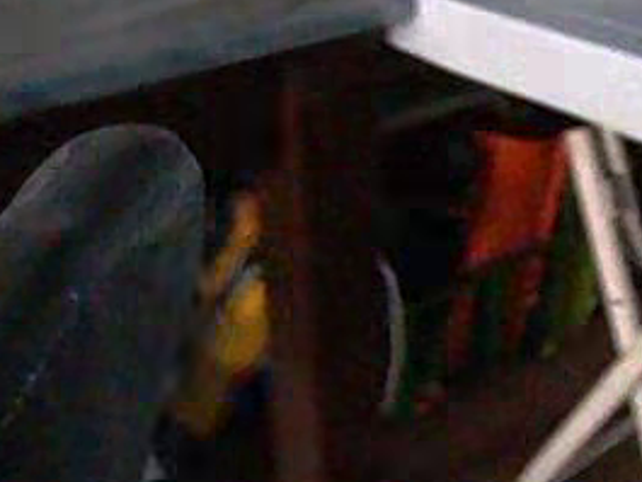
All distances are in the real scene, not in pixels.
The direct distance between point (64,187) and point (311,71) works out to 46.5cm.
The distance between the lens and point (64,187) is 8.6cm.
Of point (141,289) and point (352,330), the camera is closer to point (141,289).
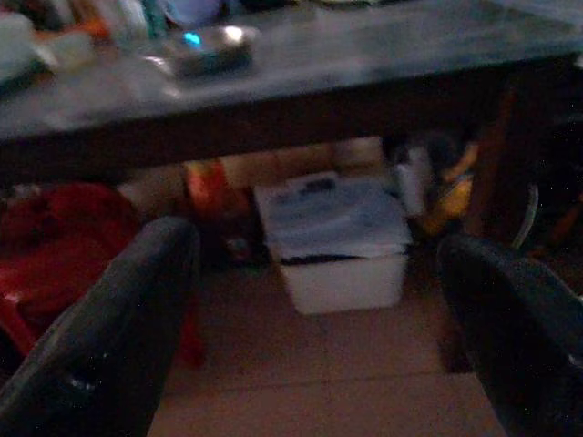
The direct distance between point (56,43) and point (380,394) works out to 89.7cm.
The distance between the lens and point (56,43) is 55.8cm.
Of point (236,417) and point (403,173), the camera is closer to point (236,417).
